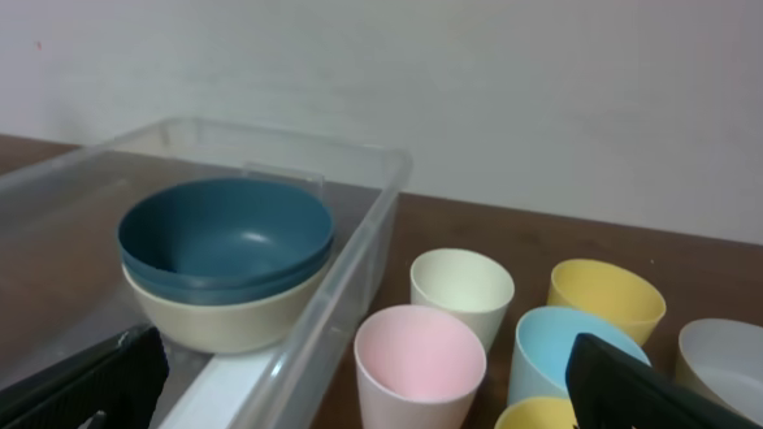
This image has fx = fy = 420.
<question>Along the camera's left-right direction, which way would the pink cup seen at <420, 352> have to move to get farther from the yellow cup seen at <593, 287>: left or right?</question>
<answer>left</answer>
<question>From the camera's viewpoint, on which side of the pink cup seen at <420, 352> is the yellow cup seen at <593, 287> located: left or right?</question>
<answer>right</answer>
